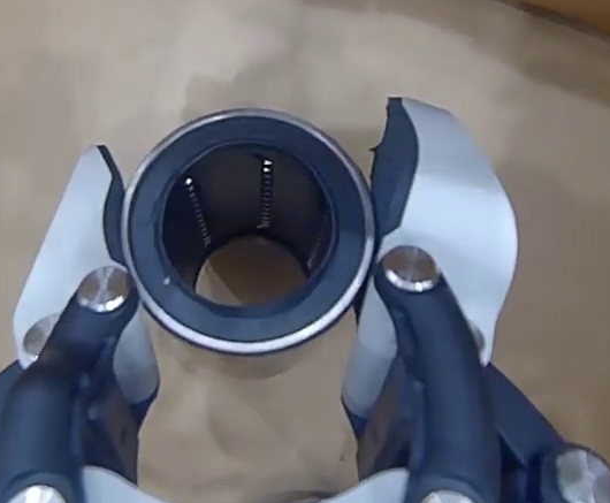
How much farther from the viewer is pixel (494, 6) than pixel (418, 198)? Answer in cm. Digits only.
6.6

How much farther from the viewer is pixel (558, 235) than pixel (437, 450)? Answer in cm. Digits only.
10.1

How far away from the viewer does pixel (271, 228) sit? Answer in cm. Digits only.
15.0

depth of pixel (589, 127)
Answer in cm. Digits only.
16.0

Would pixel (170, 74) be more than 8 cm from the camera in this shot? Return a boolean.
true

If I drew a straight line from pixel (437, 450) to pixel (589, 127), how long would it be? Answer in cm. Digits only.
12.8

